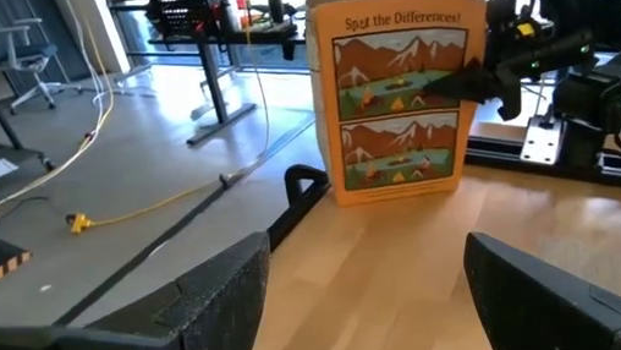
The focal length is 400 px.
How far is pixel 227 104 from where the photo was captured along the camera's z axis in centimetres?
357.9

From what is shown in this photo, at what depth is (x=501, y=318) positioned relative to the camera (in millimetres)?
85

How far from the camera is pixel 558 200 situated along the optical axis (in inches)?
22.06

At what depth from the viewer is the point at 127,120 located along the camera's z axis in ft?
11.83

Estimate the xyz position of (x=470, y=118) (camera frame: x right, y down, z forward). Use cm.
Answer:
(21.8, -7.8, 52.9)

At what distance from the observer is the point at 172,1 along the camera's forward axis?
90.22 inches

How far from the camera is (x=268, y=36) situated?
2203 millimetres

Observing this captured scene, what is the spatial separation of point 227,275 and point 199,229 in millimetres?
2087

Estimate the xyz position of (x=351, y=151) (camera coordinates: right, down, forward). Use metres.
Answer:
(0.059, -0.034, 0.568)

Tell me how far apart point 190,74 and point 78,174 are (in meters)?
1.95

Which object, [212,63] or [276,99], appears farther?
[276,99]

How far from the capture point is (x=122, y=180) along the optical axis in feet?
8.71

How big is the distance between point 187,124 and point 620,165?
3172mm

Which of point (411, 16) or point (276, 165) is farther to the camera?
point (276, 165)

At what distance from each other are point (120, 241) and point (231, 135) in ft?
4.05

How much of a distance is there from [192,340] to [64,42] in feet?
17.61

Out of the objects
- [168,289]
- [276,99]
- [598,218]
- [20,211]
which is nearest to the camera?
[168,289]

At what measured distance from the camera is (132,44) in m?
4.57

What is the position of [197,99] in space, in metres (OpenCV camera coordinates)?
(-1.060, -0.708, 3.775)

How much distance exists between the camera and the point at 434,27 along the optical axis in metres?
0.47

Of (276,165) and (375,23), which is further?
(276,165)

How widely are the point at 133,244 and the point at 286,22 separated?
1.47 meters

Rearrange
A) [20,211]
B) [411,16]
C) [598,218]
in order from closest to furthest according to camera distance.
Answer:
[411,16] → [598,218] → [20,211]
